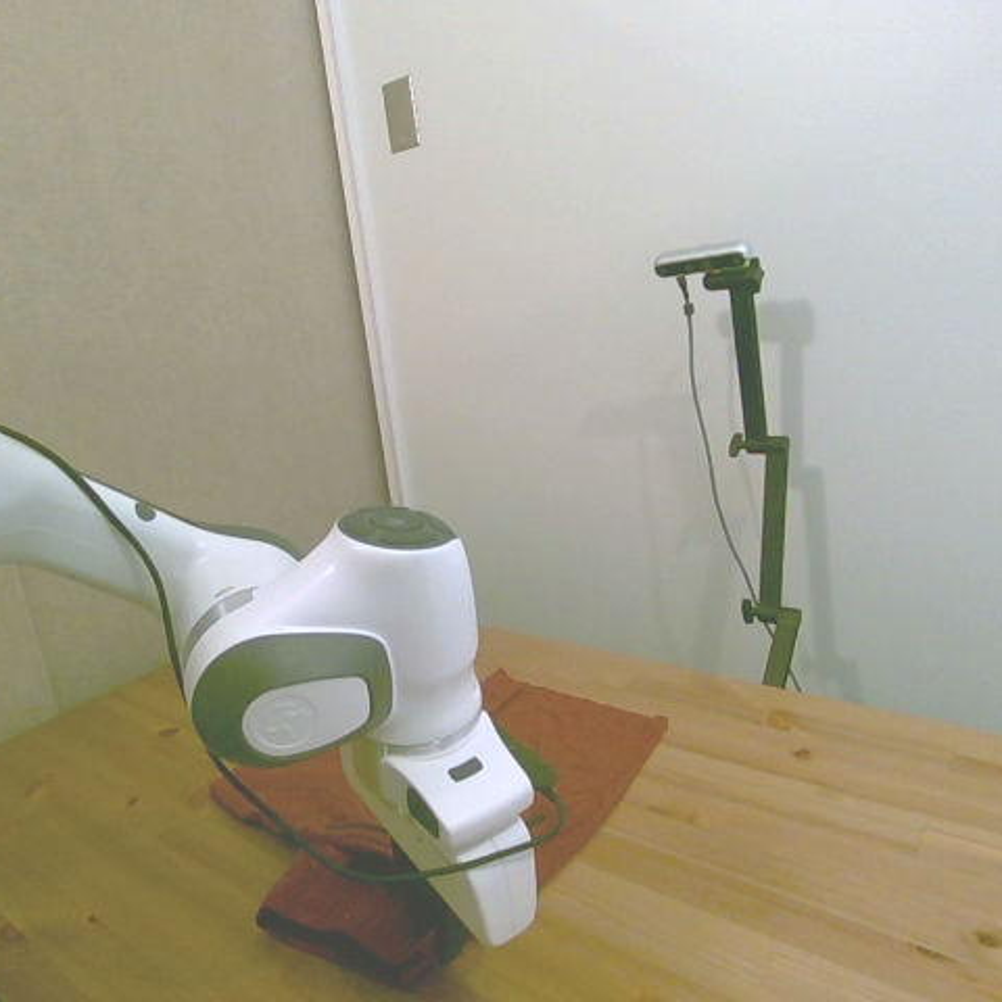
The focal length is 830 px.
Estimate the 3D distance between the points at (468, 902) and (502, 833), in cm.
5.2
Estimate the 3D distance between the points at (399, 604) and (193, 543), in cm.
15.6
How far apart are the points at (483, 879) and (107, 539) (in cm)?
29.8
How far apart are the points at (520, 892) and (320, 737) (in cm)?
15.7
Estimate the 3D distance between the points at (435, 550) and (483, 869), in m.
0.19
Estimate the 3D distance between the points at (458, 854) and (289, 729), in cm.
12.7
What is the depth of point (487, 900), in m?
0.48
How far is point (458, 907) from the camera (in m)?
0.52
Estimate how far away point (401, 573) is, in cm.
45.7
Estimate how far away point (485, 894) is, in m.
0.48
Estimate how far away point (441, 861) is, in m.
0.52
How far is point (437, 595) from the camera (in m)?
0.47
